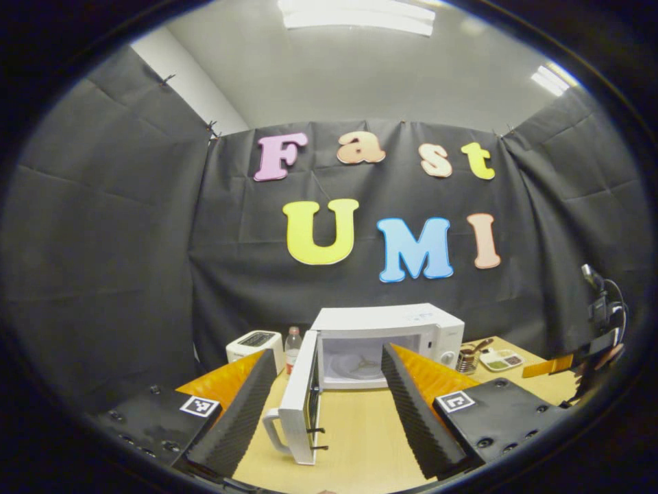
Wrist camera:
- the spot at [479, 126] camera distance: 1.715 m
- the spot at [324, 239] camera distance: 0.993 m
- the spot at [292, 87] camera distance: 1.794 m
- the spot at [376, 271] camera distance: 0.956 m
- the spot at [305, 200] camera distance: 1.033 m
